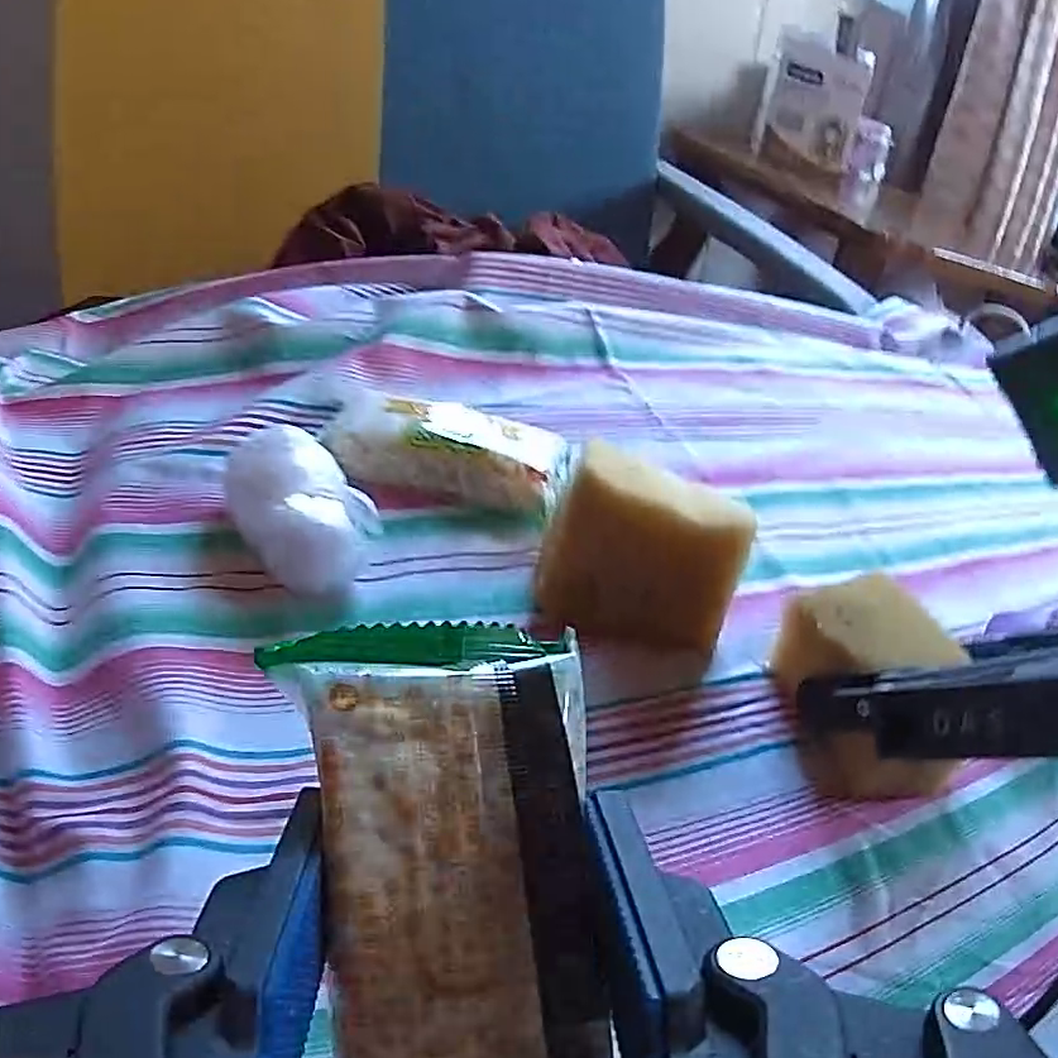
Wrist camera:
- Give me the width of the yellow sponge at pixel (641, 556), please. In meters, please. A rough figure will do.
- 0.07 m
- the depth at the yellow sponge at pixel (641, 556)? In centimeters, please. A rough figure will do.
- 25 cm
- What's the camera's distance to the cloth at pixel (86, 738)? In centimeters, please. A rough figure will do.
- 21 cm
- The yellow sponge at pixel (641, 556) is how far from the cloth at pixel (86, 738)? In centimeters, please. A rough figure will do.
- 19 cm
